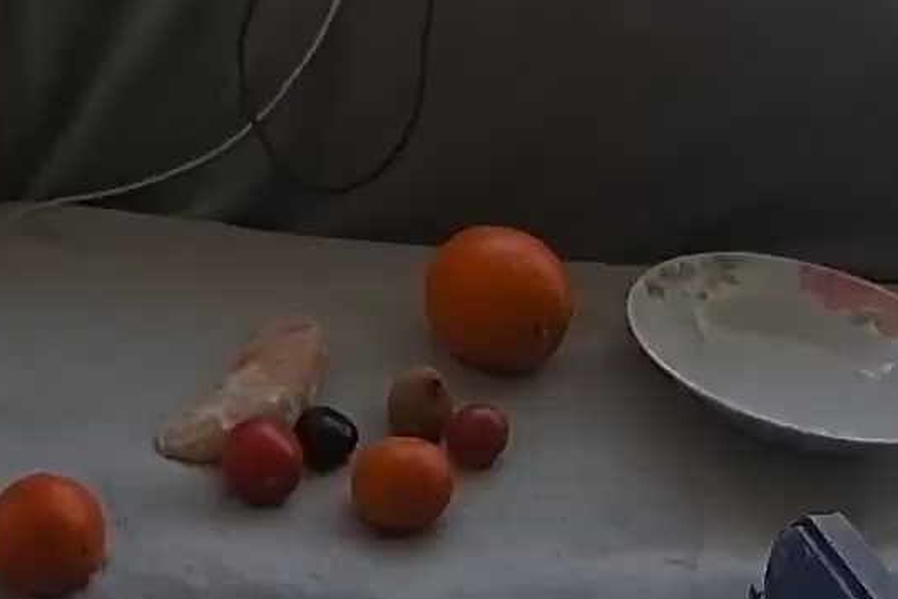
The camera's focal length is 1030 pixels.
(1) I'm about to grab one of the fruits. How wide is it? Answer in inches.
Solution: Best guess: 1.5 inches.
(2) Along the viewing direction, how far away is the fruits? Answer in inches.
Solution: Somewhere near 13.8 inches.
